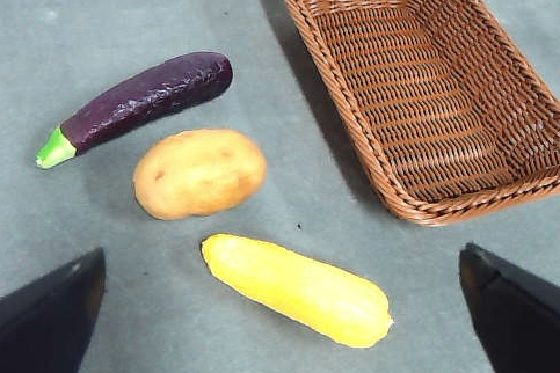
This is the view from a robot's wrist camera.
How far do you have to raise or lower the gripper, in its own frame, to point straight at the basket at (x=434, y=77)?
1.5 inches down
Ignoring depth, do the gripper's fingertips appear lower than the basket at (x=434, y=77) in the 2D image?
Yes
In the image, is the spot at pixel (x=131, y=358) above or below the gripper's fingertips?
Below
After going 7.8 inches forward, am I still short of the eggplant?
Yes
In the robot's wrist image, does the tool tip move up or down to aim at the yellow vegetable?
Down
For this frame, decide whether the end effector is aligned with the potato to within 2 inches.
No
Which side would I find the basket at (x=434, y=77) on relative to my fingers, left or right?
Right
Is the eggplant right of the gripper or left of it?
Left
